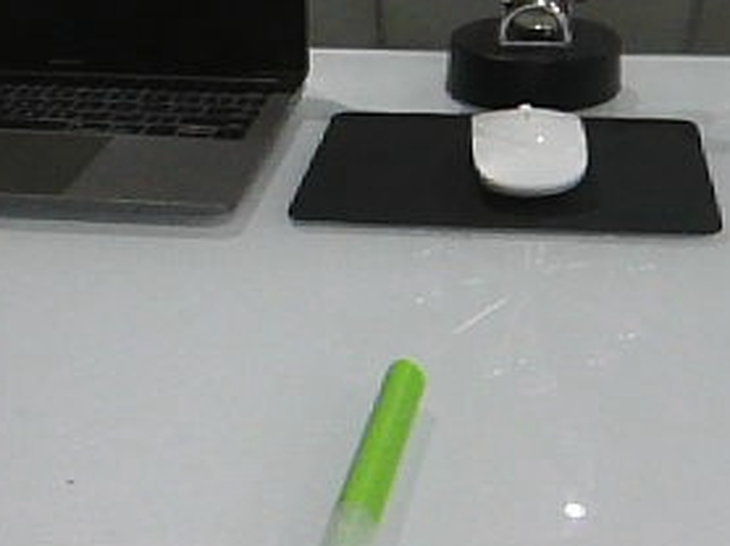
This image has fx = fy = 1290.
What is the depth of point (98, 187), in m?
0.641
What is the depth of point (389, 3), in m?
1.034
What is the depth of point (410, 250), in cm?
59.6
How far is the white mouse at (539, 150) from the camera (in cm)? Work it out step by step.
Real span ≈ 5.6 cm
Opposite edges: (473, 150), (586, 150)
Span in the image = 586 − 473 = 113 px
Distance = focal length × real span / span in the image = 1290 × 5.6 / 113 = 63.9 cm
